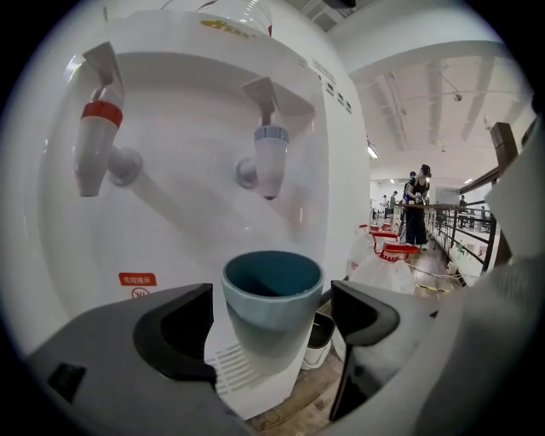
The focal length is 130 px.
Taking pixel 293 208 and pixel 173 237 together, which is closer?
pixel 173 237

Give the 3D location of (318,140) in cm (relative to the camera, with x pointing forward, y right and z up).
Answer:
(14.0, 5.8, 9.6)

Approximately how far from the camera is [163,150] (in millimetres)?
83

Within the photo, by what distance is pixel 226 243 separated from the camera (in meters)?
0.126

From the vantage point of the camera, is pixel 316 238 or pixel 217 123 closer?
pixel 217 123

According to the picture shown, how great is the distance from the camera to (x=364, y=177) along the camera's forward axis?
0.960 m

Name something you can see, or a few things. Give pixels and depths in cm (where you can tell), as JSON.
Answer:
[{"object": "blue tap", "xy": [269, 157], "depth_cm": 8.2}, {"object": "water dispenser", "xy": [197, 111]}, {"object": "red tap", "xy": [94, 128]}, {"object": "railing", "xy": [491, 223]}, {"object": "blue-grey cup", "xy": [273, 298]}]

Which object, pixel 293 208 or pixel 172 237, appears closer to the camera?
pixel 172 237

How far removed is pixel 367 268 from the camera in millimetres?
377

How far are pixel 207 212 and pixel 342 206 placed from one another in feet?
2.665

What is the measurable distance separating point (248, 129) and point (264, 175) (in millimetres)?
75

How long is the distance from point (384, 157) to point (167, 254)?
7534 mm

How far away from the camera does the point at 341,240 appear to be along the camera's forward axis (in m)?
0.775

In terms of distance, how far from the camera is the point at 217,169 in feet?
0.369

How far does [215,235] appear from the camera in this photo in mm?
119

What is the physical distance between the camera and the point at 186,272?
10.6cm

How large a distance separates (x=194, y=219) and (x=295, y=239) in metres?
0.118

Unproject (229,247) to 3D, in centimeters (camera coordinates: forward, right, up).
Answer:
(12.8, -4.4, -3.1)
